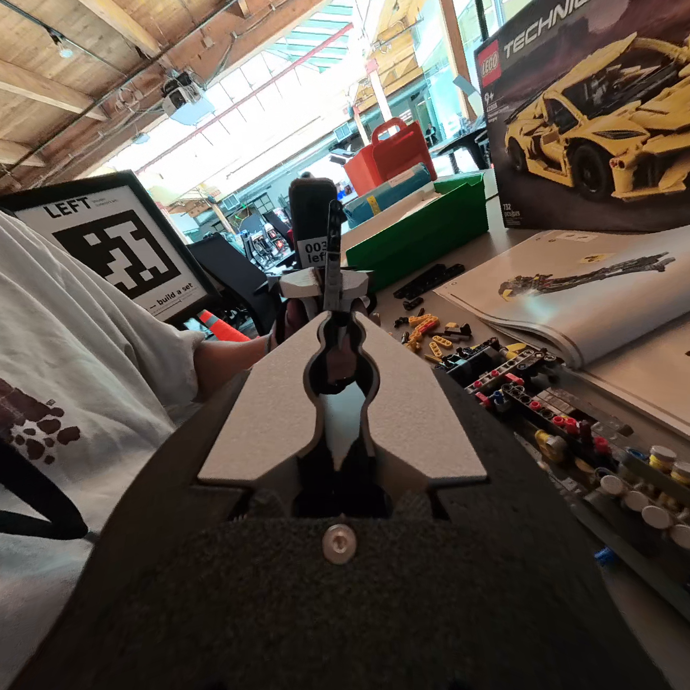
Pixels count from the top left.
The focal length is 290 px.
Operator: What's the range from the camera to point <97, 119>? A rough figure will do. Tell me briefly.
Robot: 13 feet from the camera.
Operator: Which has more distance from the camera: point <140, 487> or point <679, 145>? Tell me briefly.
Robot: Probably point <679, 145>.
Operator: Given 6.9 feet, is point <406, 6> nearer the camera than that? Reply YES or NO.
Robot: NO.
